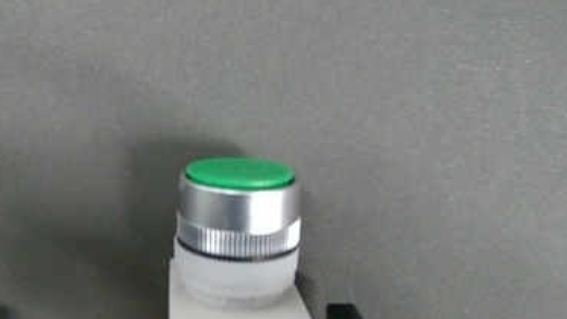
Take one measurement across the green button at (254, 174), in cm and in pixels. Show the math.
True span ≈ 2.4 cm
Opposite edges: (186, 174), (294, 174)
Apparent span = 294 − 186 = 108 px
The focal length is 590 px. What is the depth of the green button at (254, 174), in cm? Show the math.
Distance from the camera = focal length × true span / apparent span = 590 × 2.4 / 108 = 13.1 cm
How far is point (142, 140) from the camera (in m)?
0.148
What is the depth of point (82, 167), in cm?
14.8
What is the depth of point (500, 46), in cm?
14.8
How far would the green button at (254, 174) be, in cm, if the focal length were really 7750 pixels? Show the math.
Distance from the camera = focal length × true span / apparent span = 7750 × 2.4 / 108 = 172.2 cm
